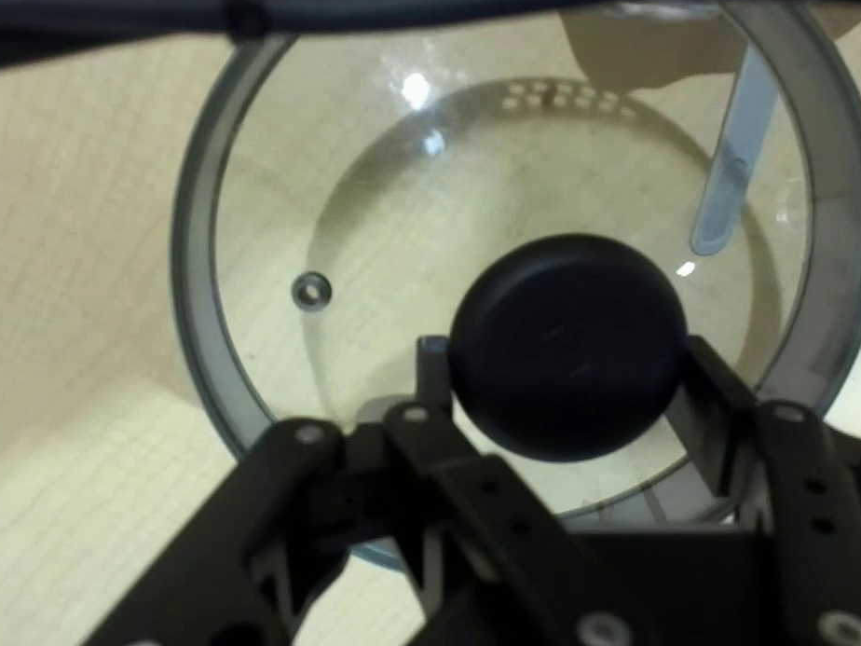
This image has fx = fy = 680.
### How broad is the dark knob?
About 53 mm, judging by the image.

